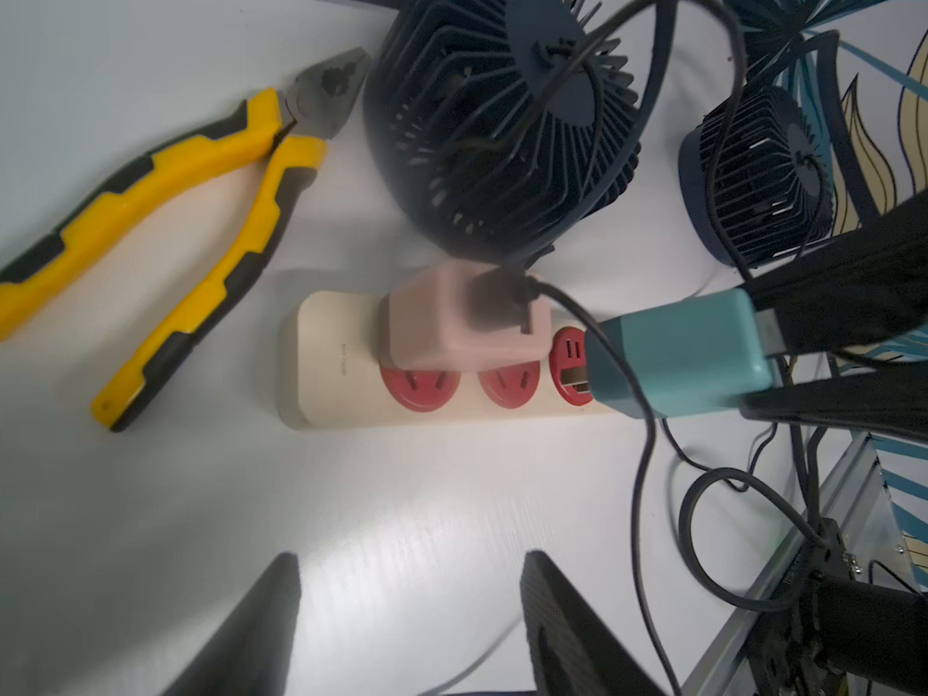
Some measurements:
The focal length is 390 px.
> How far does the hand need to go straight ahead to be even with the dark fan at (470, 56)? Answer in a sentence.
Looking down the gripper's axis, the fingertips are behind the dark fan at (470, 56) by 11.1 cm.
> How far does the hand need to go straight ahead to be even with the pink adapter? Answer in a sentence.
Looking down the gripper's axis, the fingertips are behind the pink adapter by 3.1 cm.
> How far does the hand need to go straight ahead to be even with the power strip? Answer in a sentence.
Looking down the gripper's axis, the fingertips are behind the power strip by 4.9 cm.
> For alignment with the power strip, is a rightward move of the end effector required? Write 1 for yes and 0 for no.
0
